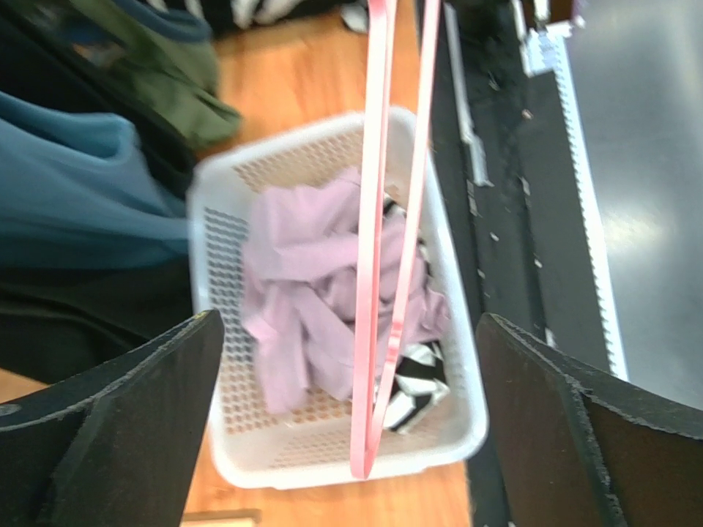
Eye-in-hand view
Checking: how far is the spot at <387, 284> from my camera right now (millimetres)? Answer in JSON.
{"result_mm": 459}

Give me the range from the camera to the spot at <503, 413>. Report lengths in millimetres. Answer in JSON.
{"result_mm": 124}

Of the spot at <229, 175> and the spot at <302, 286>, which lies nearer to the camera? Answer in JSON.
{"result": "spot at <302, 286>"}

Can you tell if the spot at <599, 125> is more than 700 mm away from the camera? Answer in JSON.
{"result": true}

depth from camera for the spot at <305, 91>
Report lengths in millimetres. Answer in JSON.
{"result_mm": 646}

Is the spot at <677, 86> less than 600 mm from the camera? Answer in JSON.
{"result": false}

